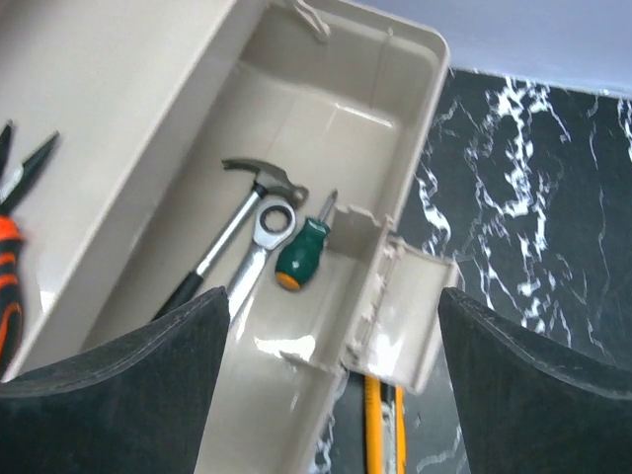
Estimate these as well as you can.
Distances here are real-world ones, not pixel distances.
<question>If I drew a straight line from pixel (33,109) to pixel (499,445), how long would it be?</question>
<answer>312 millimeters</answer>
<question>If you stretched a string from pixel (631,56) straight to pixel (236,324), how long would it be?</question>
<answer>455 millimeters</answer>
<question>Tell me the distance from the camera to pixel (631,56).</question>
<answer>404 millimeters</answer>
<question>is pixel (33,109) nearer to camera compared to pixel (499,445)
True or false?</question>
<answer>false</answer>
